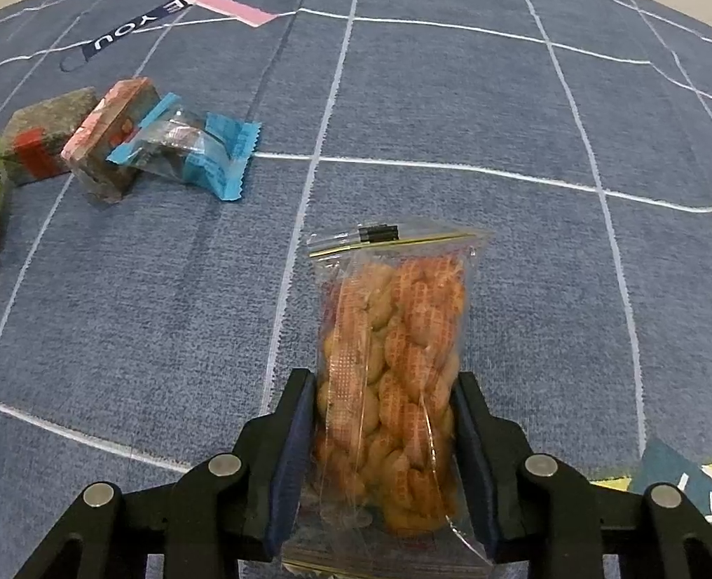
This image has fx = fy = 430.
Estimate the distance from the camera to the surface at (154, 108).
Answer: 16.3 centimeters or so.
In three-dimensional space, how far apart are the surface at (146, 141) and the surface at (699, 44)?
Answer: Looks like 44.8 centimeters.
How much distance separates the camera from the surface at (699, 44)?
Answer: The surface at (699, 44) sits about 25.6 centimeters away.
The surface at (155, 261): more than 9 centimeters from the lens or not?
Answer: yep
depth check: the surface at (315, 228) vs the surface at (483, 27), which is farther
Answer: It's the surface at (483, 27).
The surface at (154, 108) is how far from the surface at (315, 228)?
Answer: ~9.3 centimeters
camera to the surface at (87, 427) distance pls
Answer: The camera is 12.4 centimeters from the surface at (87, 427).
